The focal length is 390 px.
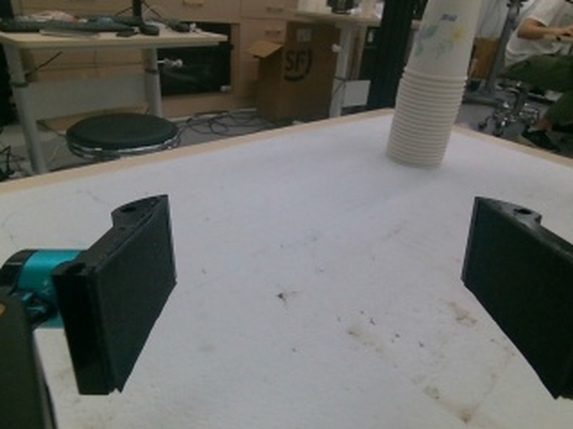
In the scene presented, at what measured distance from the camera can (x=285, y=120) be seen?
2673 millimetres

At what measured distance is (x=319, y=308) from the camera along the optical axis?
0.24m

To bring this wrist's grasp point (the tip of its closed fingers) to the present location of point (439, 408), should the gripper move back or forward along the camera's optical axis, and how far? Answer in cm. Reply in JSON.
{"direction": "forward", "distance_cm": 7.6}

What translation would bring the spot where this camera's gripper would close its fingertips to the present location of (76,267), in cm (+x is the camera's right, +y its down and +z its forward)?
(-4.5, 0.2, -4.7)

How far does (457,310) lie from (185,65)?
2.67 metres

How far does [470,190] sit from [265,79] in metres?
2.42

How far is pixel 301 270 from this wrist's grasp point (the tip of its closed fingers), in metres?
0.17

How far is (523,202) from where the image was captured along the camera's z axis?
41.1 centimetres

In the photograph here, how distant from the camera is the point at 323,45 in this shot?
2551 mm

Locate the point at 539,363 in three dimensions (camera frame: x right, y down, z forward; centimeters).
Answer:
(5.2, 3.1, 7.9)

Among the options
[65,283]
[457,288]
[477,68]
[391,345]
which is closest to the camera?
[65,283]

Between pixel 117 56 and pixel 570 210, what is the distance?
2043 millimetres

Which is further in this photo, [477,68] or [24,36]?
[477,68]

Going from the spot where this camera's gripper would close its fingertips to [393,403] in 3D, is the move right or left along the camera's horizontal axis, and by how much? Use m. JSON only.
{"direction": "right", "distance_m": 0.043}

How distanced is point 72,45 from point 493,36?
133.31 inches

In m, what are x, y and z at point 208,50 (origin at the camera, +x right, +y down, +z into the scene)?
(-0.532, -1.118, 2.645)

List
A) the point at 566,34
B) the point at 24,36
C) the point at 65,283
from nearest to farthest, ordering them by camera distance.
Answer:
the point at 65,283 → the point at 24,36 → the point at 566,34

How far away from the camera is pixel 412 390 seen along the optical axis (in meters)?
0.20

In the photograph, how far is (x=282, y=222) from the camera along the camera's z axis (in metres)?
0.33

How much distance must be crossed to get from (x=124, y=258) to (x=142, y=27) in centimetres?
160.6

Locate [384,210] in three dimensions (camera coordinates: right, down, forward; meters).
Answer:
(0.093, -0.004, 0.370)

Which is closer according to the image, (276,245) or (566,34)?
(276,245)

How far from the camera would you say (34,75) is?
5.834 ft

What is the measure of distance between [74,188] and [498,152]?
0.55 m

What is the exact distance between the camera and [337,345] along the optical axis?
21.9cm

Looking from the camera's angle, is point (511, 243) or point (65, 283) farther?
point (511, 243)

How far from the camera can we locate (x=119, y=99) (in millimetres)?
1846
